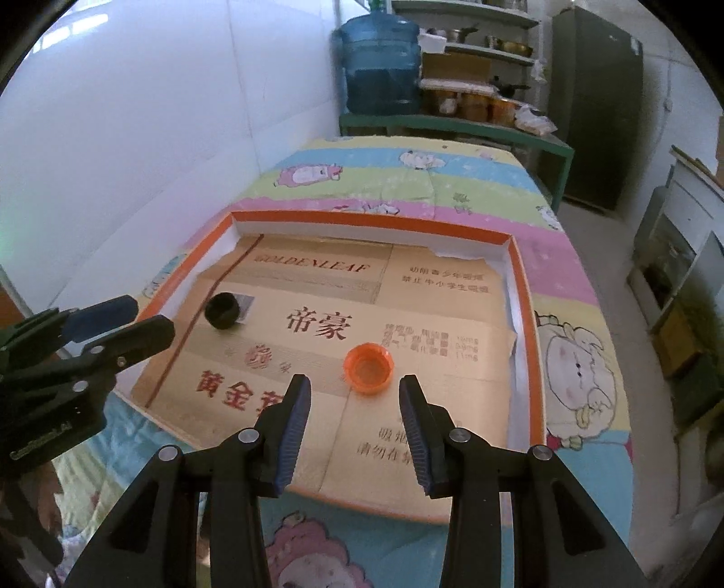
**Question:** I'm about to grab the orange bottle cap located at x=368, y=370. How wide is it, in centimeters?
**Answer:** I'd estimate 3.0cm.

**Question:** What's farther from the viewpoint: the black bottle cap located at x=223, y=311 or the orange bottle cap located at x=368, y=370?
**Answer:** The black bottle cap lies farther out.

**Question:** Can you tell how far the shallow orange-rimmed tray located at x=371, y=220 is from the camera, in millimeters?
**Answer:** Roughly 253mm.

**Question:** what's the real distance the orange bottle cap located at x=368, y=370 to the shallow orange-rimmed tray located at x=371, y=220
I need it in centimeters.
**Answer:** approx 14.8cm

